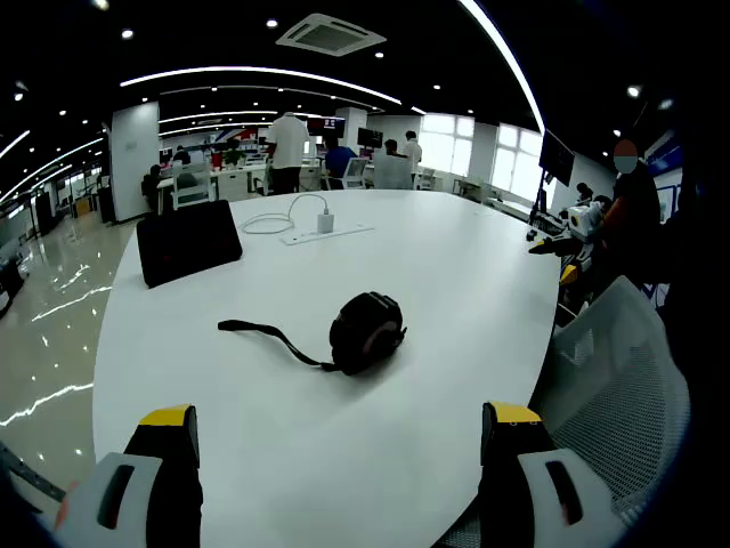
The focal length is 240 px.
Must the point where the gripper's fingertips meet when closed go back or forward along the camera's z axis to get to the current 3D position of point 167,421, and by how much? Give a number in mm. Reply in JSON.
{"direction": "back", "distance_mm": 45}

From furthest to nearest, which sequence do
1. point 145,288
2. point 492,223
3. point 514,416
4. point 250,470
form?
point 492,223
point 145,288
point 250,470
point 514,416

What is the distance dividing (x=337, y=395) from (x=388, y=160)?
1.958m

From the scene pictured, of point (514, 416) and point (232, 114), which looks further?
point (232, 114)

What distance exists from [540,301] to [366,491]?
1.841 ft

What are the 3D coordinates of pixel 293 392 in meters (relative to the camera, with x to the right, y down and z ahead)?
(-0.063, 0.113, 0.247)

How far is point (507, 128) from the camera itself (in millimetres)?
3724

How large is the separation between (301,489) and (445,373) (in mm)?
218

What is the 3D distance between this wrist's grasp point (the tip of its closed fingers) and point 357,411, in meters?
0.137

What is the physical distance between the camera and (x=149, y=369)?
22.6 cm

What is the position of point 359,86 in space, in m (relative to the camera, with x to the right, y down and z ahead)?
(0.184, -4.132, 3.652)

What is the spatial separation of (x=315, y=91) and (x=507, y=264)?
5.618 metres

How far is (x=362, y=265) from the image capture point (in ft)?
1.687

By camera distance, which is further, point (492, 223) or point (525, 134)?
point (525, 134)

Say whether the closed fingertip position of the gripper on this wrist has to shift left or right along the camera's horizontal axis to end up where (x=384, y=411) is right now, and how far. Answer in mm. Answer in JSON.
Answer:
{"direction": "right", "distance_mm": 33}

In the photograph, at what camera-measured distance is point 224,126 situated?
4.900m

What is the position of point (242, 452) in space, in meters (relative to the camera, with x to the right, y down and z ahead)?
(-0.103, 0.155, 0.176)

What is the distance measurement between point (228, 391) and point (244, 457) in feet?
0.273

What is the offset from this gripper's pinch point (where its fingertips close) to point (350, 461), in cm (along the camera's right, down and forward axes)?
(-0.4, 10.1, 6.9)

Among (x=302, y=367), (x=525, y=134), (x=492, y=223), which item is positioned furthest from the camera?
(x=525, y=134)

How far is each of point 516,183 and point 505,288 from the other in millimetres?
5392

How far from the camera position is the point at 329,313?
36.8 centimetres

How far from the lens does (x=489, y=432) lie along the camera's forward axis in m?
0.075

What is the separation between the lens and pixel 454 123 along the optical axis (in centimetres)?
464.2

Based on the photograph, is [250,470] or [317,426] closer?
[250,470]

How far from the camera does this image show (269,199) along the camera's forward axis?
100.6cm

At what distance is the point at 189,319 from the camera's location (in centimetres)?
31.7
